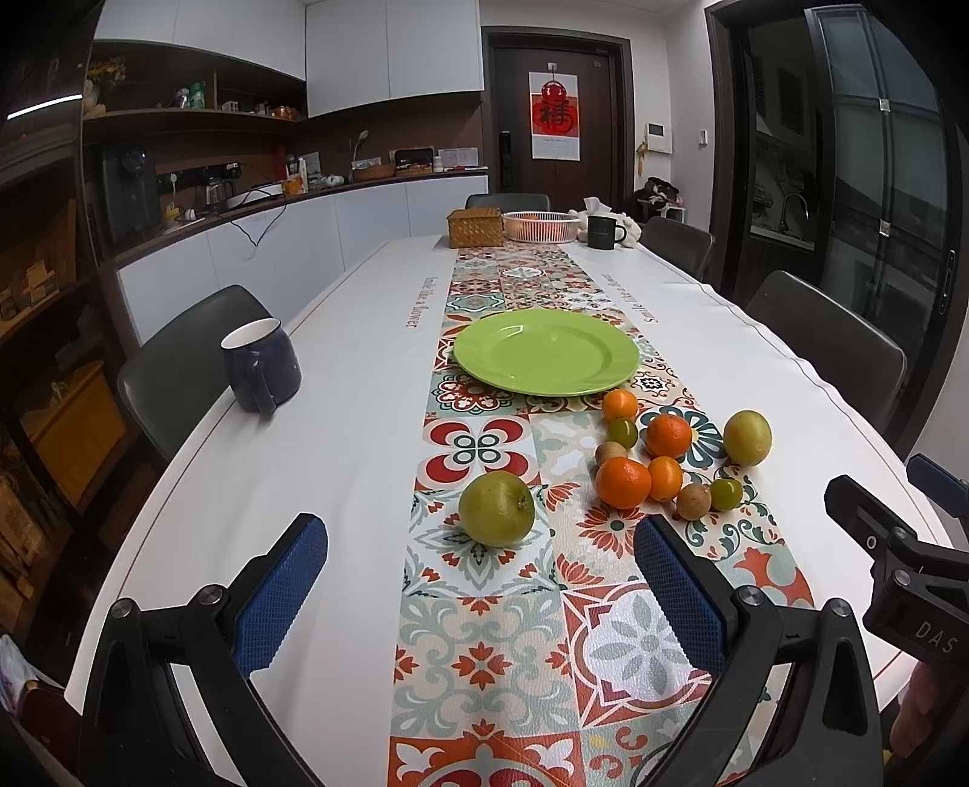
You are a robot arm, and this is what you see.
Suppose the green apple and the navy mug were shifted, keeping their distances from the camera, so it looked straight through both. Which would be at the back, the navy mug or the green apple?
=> the navy mug
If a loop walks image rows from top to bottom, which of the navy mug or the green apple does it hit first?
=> the navy mug
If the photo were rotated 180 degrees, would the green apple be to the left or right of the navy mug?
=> left
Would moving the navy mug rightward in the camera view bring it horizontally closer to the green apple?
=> yes
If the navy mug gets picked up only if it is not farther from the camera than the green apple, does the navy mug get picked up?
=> no
